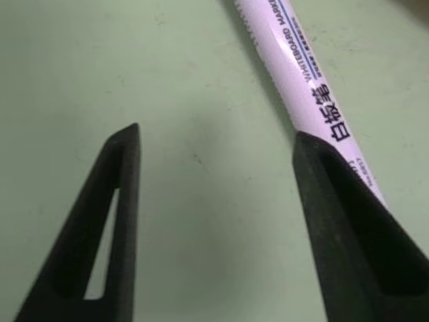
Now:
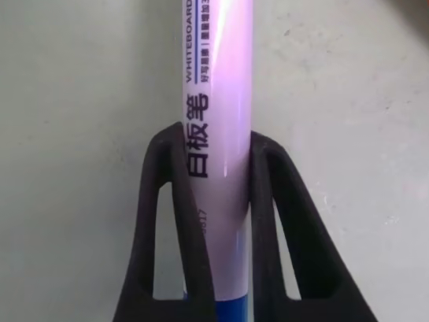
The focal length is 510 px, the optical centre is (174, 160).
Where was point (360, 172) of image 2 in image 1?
[393, 145]
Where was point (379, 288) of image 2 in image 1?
[425, 243]
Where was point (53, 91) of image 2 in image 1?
[130, 113]
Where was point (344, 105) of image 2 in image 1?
[370, 91]
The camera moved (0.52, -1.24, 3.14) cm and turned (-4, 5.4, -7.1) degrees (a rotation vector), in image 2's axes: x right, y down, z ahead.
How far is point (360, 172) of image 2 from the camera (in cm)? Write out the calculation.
In image 1: (393, 145)
Lens distortion: small
With the camera's turn undone = (393, 145) rotated by (4, -5.4, 7.1) degrees = (341, 134)
Disparity in y = 134 − 172 = -38 px
Pixels from centre = 134 − 160 = -26 px
Depth = (focal length × move down − pixels from centre × move ahead) ÷ disparity = (510 × (-1.24) − (-26) × 3.14) ÷ (-38) = (-632.4 − (-81.64)) ÷ (-38) = -550.76 ÷ (-38) = 14.5 cm
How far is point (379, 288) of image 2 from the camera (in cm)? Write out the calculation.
In image 1: (425, 243)
Lens distortion: small
With the camera's turn undone = (425, 243) rotated by (4, -5.4, 7.1) degrees = (356, 230)
Disparity in y = 230 − 288 = -58 px
Pixels from centre = 230 − 160 = 70 px
Depth = (focal length × move down − pixels from centre × move ahead) ÷ disparity = (510 × (-1.24) − 70 × 3.14) ÷ (-58) = (-632.4 − 219.8) ÷ (-58) = -852.2 ÷ (-58) = 14.7 cm
